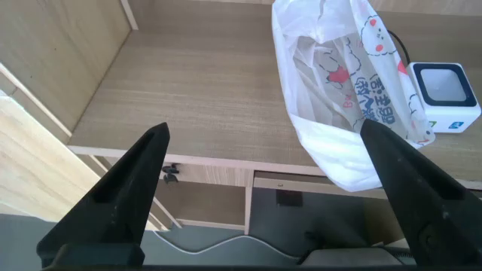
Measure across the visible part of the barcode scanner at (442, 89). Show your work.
Actual span ~ 12.9 cm
Opposite edges: (430, 62), (461, 131)
Span in the image = sqrt((461 - 430)**2 + (131 - 62)**2) = 76 px
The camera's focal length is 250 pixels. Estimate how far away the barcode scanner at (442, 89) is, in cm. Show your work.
Depth = focal length * actual span / span in the image = 250 * 12.9 / 76 = 42.4 cm
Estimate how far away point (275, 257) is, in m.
0.957
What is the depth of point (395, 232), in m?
0.831
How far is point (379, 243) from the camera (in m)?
0.921
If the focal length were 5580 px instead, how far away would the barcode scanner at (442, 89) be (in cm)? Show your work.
Depth = focal length * actual span / span in the image = 5580 * 12.9 / 76 = 947.1 cm
